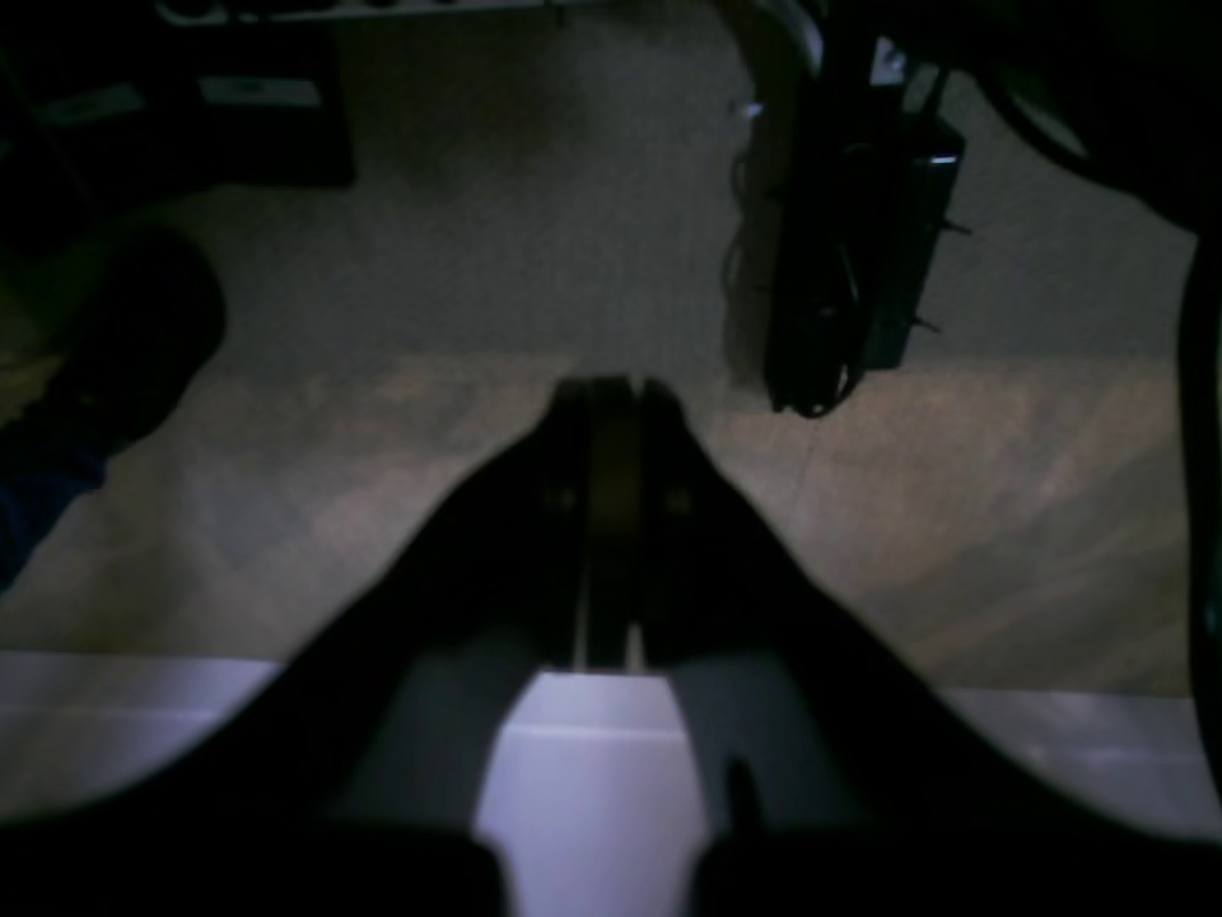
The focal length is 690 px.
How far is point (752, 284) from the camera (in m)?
0.592
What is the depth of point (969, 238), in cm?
56.1
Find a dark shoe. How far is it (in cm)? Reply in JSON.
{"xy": [157, 313], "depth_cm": 57.9}
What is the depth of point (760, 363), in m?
0.644
